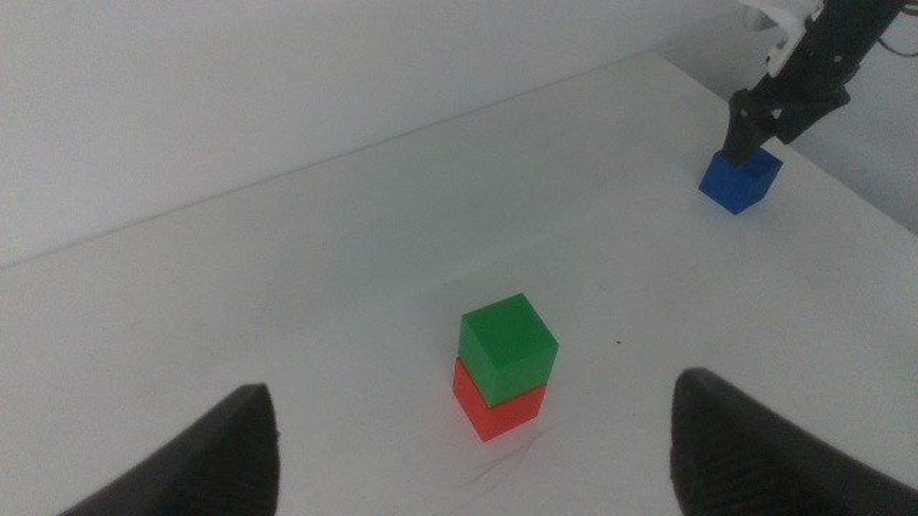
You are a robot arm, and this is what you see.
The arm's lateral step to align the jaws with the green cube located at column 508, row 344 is 3.0 centimetres right.
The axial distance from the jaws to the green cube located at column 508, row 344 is 29.0 centimetres.
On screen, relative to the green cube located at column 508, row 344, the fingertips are lower.
